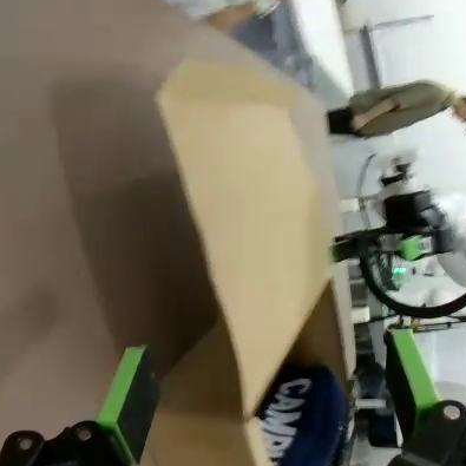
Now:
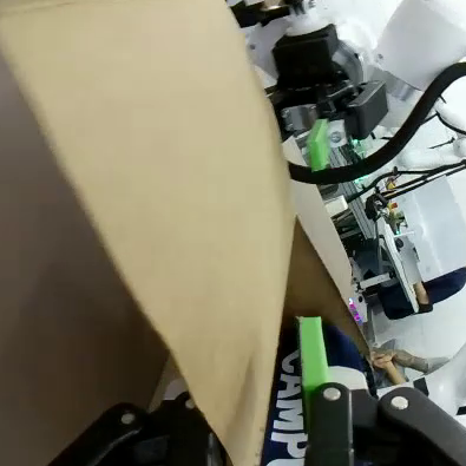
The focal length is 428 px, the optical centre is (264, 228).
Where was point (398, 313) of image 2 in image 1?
[381, 442]
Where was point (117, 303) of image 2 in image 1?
[189, 273]
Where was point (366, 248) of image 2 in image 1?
[372, 370]
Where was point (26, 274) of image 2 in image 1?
[148, 221]
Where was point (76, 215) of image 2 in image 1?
[186, 205]
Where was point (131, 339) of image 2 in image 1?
[189, 301]
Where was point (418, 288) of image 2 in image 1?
hidden
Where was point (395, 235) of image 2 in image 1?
hidden
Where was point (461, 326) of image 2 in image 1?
out of view
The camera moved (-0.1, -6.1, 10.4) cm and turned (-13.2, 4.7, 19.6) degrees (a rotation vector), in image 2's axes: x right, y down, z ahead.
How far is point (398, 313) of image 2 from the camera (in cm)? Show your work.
Same point in image 1: (381, 442)
Lens distortion: too large to triangulate
Depth: about 278.5 cm
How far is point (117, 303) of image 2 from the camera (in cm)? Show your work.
Same point in image 1: (189, 273)
Lens distortion: too large to triangulate
Depth: about 23.6 cm
